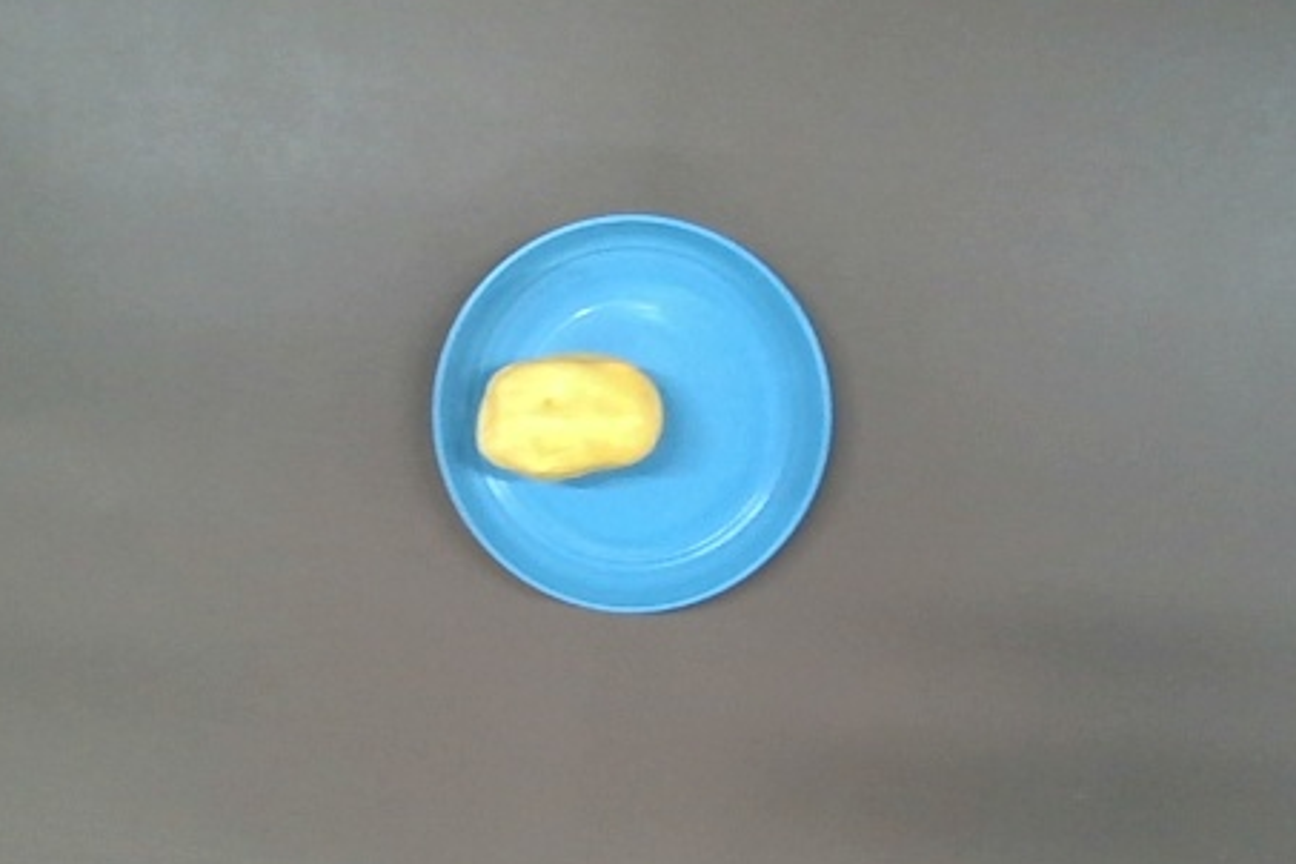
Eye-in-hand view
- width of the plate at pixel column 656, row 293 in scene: 20.2 cm
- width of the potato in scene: 5.7 cm
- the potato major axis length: 8.9 cm
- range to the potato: 52.6 cm
